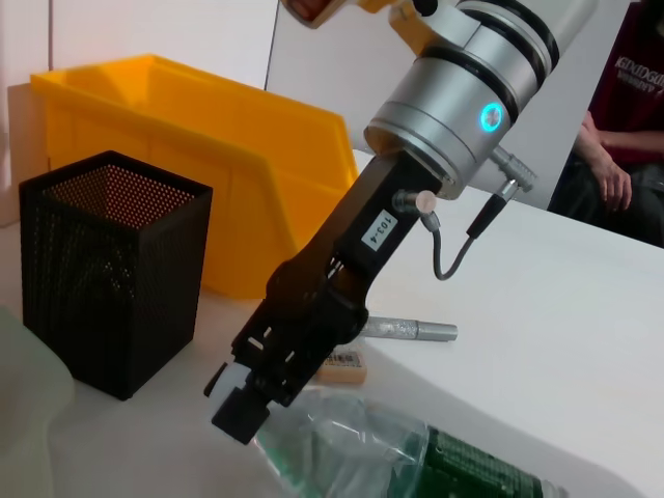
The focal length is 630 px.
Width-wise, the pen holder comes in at 9.8 cm.
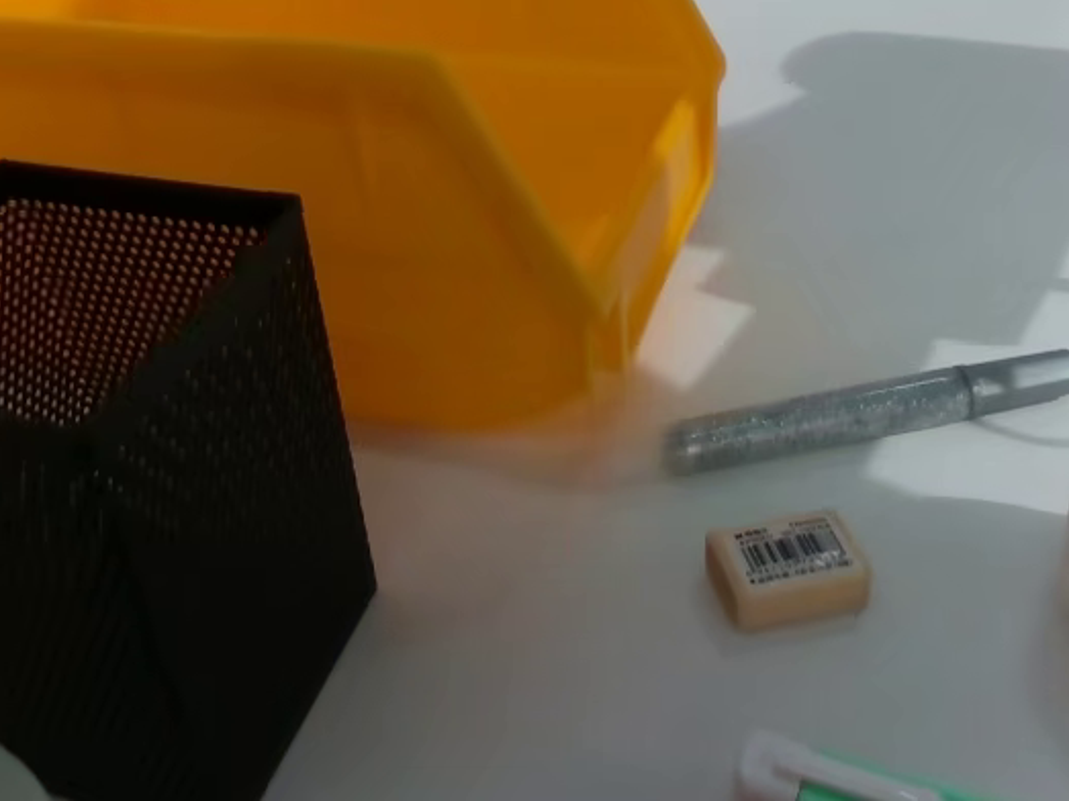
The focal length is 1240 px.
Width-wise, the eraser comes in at 2.4 cm.
